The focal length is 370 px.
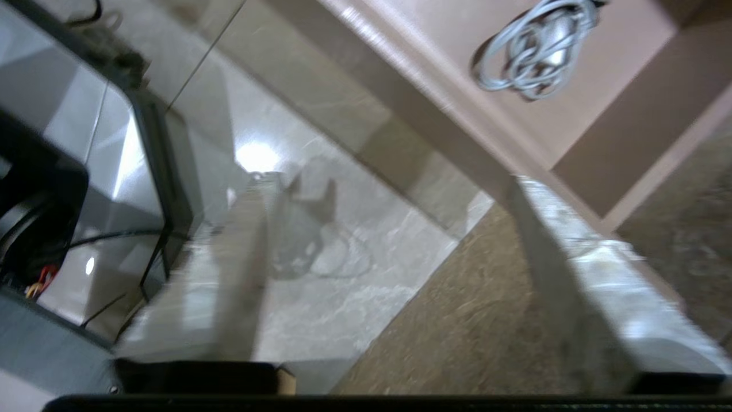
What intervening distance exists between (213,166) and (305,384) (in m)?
0.47

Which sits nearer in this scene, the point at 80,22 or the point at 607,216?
the point at 607,216

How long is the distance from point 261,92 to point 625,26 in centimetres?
50.9

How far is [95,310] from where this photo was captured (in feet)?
1.60

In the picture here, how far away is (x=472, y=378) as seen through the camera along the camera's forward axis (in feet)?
1.69

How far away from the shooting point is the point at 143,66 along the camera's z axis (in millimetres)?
567

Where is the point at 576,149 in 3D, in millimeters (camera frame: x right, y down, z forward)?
(245, -65, 427)

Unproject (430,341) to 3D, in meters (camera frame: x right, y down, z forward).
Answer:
(0.111, 0.232, 0.632)

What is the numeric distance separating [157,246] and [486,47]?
0.46 m

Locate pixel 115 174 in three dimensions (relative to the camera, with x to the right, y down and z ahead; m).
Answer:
(-0.278, -0.036, 0.412)

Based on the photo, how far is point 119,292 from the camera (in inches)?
19.04

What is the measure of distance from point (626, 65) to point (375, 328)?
0.59 m

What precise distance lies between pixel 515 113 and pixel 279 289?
510 millimetres

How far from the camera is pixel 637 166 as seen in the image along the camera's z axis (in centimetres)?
34.3

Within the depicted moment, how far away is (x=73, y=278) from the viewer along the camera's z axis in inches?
18.55

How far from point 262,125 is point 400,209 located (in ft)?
0.94

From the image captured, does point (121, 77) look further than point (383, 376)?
No

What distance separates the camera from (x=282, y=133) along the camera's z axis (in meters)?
0.64

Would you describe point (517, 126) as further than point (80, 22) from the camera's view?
No

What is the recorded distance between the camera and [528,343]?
475 millimetres

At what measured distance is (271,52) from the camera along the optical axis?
23.84 inches
